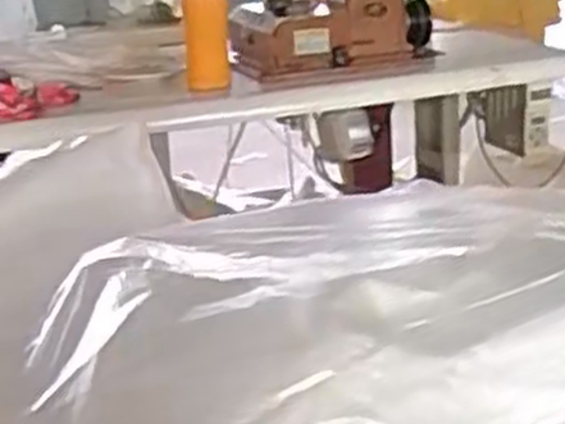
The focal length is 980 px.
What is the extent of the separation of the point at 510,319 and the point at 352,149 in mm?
1365

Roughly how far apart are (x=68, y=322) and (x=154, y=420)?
4.39 inches

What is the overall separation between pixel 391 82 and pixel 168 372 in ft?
3.65

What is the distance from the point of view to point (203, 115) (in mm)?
1378

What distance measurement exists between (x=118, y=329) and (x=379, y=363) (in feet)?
0.50

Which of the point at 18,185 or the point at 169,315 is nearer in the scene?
the point at 169,315

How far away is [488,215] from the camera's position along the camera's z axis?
654mm

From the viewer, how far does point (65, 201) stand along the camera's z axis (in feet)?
2.44

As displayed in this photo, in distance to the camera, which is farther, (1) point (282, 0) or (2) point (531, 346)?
(1) point (282, 0)

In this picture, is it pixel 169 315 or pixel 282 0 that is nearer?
pixel 169 315

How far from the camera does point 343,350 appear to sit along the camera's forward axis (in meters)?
0.48

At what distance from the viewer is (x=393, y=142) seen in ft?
5.84

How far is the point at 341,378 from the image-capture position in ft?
1.57

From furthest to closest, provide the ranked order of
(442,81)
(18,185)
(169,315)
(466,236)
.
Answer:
(442,81), (18,185), (466,236), (169,315)

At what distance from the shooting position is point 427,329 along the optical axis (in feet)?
1.63

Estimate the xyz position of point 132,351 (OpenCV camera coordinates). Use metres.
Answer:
(-0.079, 0.074, 0.533)

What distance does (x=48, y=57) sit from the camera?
1.51 m

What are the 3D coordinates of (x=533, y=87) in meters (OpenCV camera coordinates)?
(0.429, -0.212, 1.638)

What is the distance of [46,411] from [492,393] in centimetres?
23.3

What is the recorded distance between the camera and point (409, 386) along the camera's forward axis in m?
0.49

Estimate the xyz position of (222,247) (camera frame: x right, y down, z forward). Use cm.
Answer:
(-3.7, 2.2, 61.7)

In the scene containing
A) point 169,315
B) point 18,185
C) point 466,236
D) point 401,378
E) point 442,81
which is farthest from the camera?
point 442,81

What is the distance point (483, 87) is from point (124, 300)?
3.838ft
